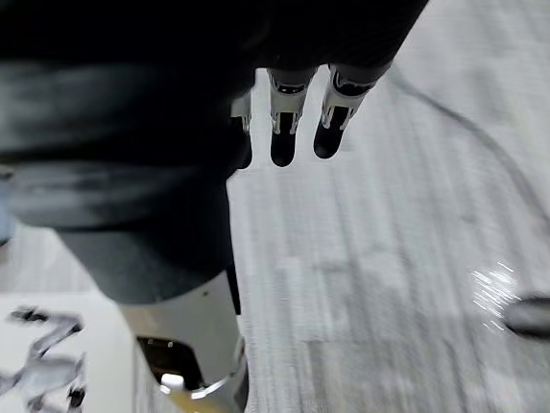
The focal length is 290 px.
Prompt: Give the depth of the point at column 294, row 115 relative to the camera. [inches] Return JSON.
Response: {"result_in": 6.3}

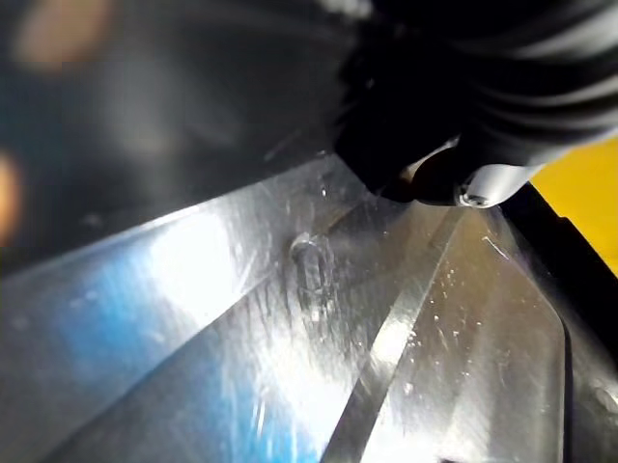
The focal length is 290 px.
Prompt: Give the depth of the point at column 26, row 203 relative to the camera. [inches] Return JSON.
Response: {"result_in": 1.5}

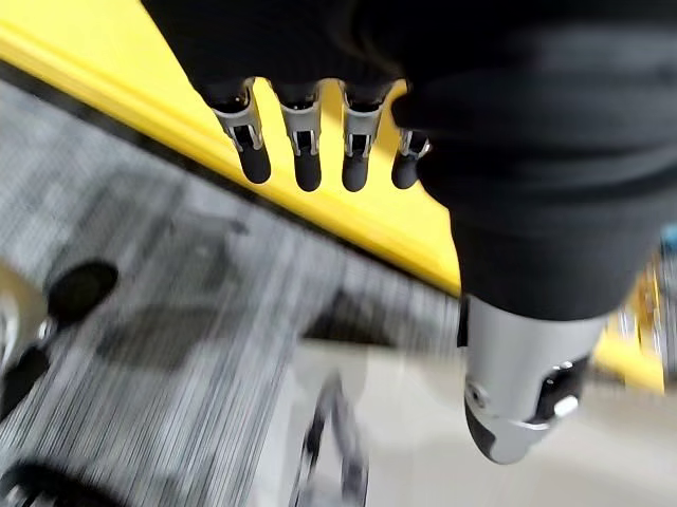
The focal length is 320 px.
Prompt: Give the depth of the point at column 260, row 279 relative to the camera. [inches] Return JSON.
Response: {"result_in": 24.3}

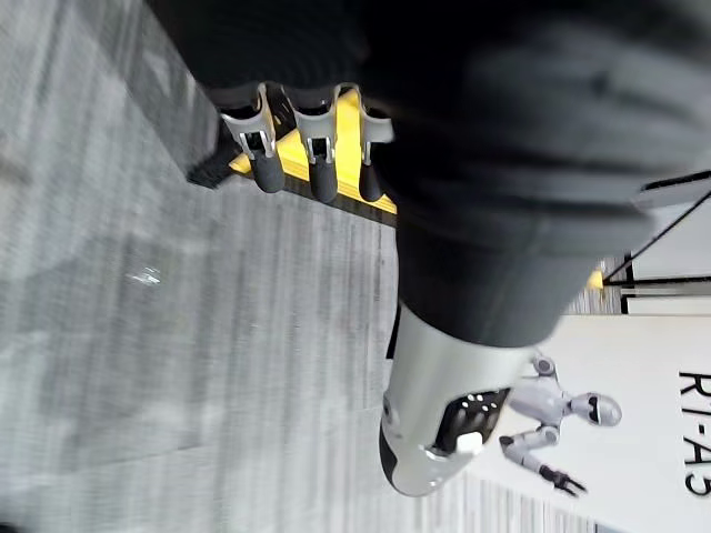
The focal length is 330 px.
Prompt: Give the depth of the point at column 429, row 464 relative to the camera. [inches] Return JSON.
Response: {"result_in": 3.3}

